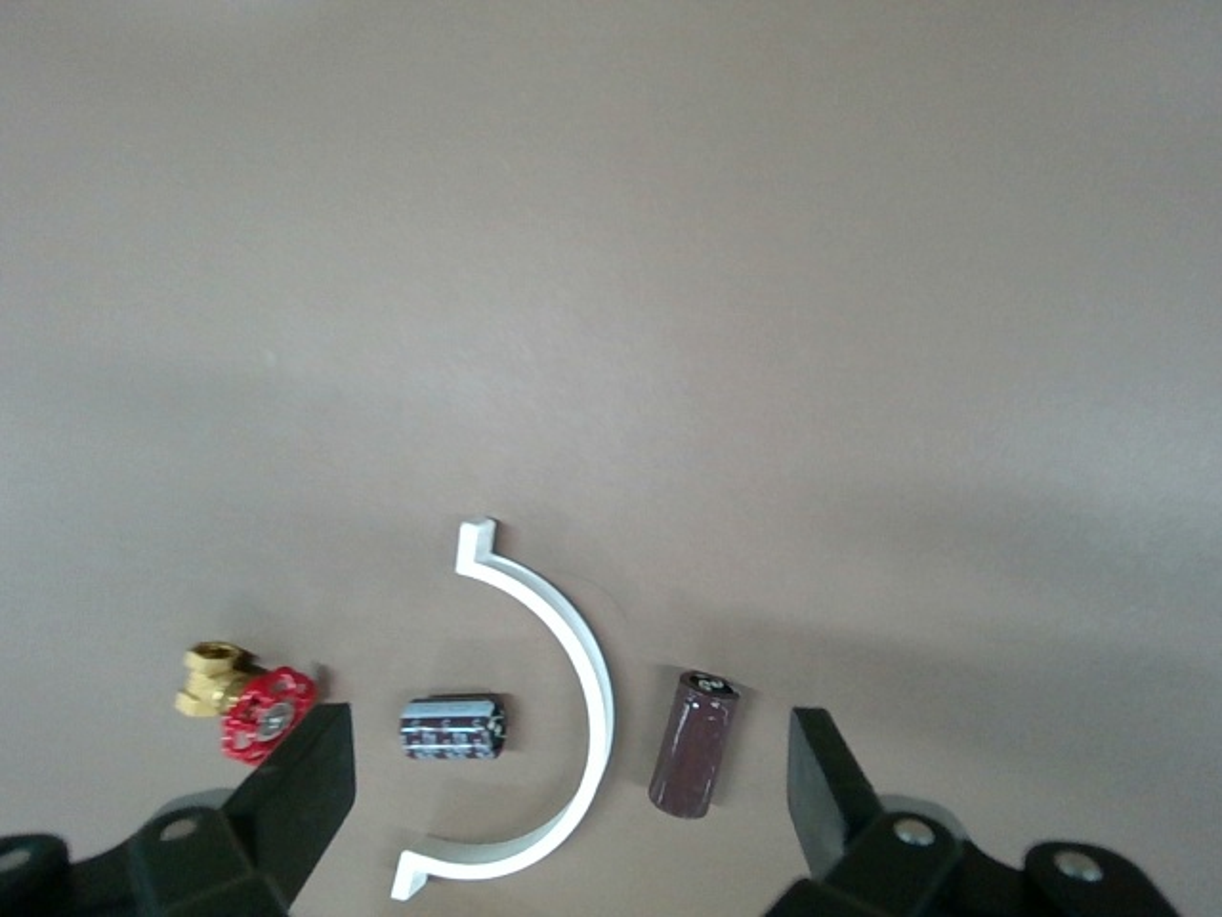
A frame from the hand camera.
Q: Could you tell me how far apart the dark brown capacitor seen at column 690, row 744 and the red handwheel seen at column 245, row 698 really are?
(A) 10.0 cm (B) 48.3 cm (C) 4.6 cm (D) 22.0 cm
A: D
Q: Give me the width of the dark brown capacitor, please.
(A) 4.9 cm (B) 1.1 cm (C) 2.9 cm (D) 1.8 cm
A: C
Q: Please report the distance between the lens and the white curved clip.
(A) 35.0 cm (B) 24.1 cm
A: A
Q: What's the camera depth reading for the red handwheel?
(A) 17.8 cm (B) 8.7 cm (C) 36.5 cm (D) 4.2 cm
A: C
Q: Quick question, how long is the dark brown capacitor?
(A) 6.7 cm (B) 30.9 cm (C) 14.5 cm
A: A
